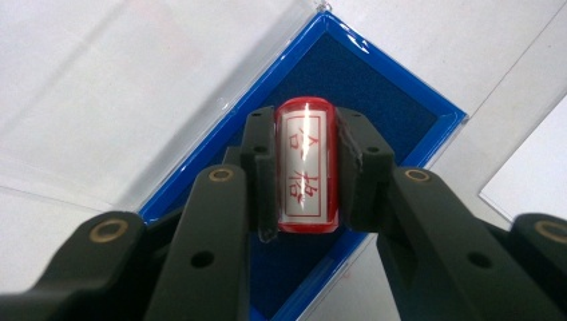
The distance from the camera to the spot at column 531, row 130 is 14 centimeters.
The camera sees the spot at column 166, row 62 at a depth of 16 centimeters.
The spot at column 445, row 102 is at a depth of 13 centimeters.
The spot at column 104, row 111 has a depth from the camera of 15 centimeters.
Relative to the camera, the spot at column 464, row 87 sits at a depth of 14 centimeters.
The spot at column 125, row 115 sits 15 centimeters from the camera.
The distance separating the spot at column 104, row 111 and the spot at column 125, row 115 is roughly 1 centimeter.
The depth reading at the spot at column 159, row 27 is 16 centimeters.
